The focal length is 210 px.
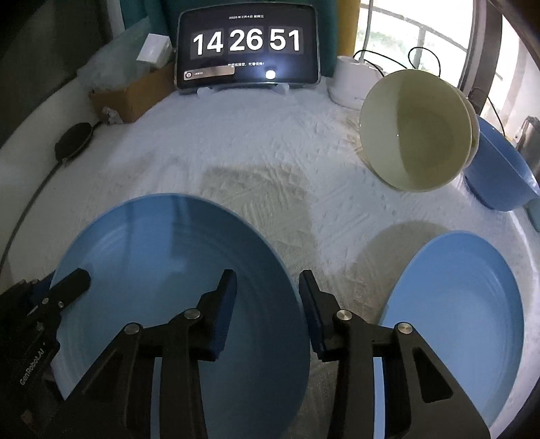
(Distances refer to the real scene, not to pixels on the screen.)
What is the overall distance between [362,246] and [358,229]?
0.047 ft

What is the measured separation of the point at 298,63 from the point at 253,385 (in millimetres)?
396

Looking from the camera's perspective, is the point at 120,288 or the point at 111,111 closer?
the point at 120,288

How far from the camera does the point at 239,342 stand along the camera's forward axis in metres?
0.104

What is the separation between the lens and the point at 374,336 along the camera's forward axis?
66 millimetres

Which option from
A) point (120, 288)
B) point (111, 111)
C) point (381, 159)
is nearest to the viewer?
point (120, 288)

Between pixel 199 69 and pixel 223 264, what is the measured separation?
32.7 cm

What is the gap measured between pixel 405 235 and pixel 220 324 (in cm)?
15.4

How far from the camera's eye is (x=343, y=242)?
0.143m

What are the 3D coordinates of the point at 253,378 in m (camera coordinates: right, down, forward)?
(-0.007, 0.086, 0.089)

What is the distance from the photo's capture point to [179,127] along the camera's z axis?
0.770 ft

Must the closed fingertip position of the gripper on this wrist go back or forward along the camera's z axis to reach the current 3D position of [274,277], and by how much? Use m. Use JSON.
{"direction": "back", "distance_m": 0.021}

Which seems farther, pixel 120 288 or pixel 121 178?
pixel 121 178

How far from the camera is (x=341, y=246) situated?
5.57 inches

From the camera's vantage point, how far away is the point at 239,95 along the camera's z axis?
0.284 metres

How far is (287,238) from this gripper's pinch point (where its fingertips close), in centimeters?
3.2

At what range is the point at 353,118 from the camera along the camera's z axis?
0.812 feet

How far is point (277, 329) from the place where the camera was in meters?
0.099

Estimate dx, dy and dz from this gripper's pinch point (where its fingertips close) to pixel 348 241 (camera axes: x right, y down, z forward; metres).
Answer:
(0.058, -0.022, 0.014)

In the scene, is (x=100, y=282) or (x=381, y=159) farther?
(x=381, y=159)

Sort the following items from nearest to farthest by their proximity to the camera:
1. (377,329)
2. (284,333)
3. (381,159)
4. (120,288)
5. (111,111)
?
(377,329)
(284,333)
(120,288)
(381,159)
(111,111)

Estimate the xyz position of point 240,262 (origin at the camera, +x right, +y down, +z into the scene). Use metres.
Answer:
(-0.016, 0.025, 0.122)

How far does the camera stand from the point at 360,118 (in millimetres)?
179

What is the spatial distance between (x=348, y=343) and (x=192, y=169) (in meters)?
0.187

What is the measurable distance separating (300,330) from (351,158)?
17.3cm

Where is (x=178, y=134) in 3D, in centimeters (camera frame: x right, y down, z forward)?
(-11.0, -10.8, 22.5)

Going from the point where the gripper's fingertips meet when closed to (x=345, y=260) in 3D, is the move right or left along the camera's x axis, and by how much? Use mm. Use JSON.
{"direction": "right", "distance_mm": 53}
